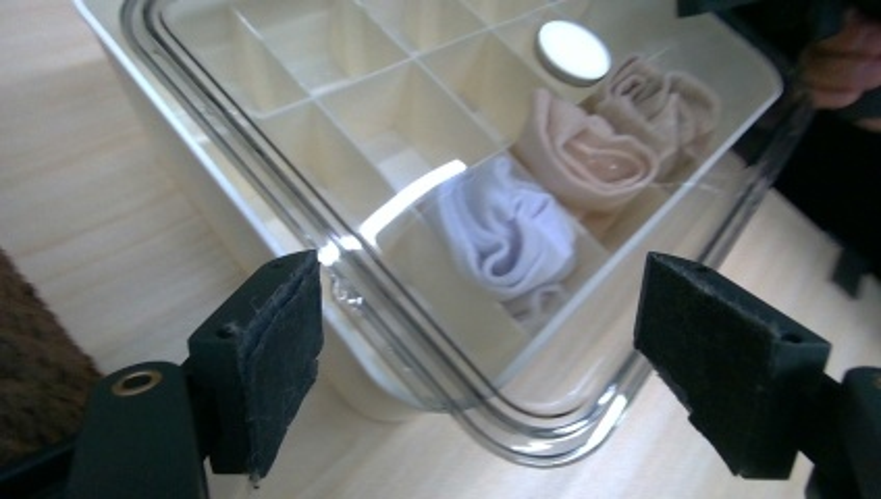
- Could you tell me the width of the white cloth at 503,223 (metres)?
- About 0.054 metres, judging by the image.
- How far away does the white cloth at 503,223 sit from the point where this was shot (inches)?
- 6.2 inches or so.
